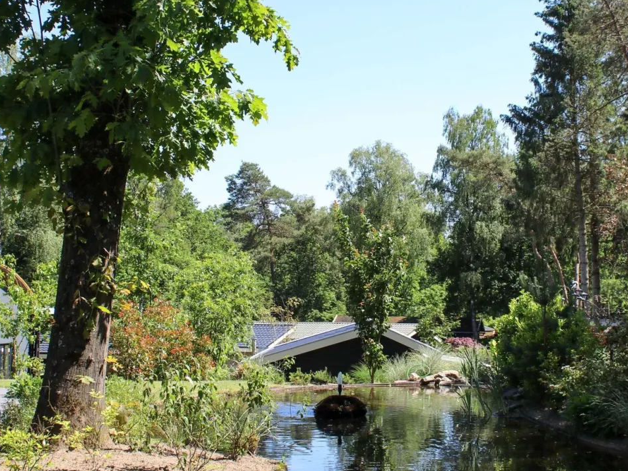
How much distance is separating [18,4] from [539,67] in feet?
86.5

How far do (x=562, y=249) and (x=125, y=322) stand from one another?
27.9 meters

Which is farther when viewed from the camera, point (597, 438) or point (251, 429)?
point (597, 438)

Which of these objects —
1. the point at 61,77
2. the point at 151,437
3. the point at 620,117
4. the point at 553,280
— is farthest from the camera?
the point at 620,117

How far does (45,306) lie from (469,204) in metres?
31.8

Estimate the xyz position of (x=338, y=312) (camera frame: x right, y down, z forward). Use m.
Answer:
(1.52, 4.75, 53.41)

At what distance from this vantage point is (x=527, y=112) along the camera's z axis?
34.3 meters

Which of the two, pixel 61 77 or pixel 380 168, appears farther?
pixel 380 168

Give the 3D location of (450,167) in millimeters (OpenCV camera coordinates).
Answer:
(7115, -3540, 44531)

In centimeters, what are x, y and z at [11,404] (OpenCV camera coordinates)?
(-385, 215, 1123)

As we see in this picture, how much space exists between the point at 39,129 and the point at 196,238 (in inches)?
1332

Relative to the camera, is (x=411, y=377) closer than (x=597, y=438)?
No

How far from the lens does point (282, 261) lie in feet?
186

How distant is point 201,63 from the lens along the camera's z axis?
948 centimetres

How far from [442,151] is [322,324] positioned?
1309cm

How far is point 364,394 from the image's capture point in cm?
2356

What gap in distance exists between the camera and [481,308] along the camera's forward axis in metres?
44.5

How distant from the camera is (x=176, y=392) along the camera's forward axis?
33.1 ft

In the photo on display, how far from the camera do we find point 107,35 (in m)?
9.10

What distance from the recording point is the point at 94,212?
384 inches

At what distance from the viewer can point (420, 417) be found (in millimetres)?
17669

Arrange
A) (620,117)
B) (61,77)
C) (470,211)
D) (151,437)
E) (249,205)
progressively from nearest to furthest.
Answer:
(61,77) → (151,437) → (620,117) → (470,211) → (249,205)

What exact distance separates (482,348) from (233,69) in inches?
718
